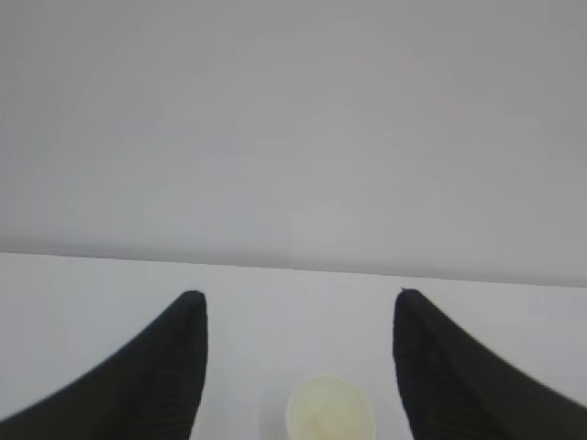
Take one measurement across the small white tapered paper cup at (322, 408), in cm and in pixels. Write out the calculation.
Actual size ≈ 6.8 cm
Edge pixels: (287, 408), (371, 408)
Size in pixels = 371 - 287 = 84 px
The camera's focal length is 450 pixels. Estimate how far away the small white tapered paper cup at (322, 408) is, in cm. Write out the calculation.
Distance = focal length · actual size / size in pixels = 450 · 6.8 / 84 = 36.4 cm
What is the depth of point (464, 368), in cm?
8.0
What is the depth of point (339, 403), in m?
0.370
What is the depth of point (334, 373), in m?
0.476
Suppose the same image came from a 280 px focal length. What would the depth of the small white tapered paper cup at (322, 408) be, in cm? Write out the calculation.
Distance = focal length · actual size / size in pixels = 280 · 6.8 / 84 = 22.7 cm
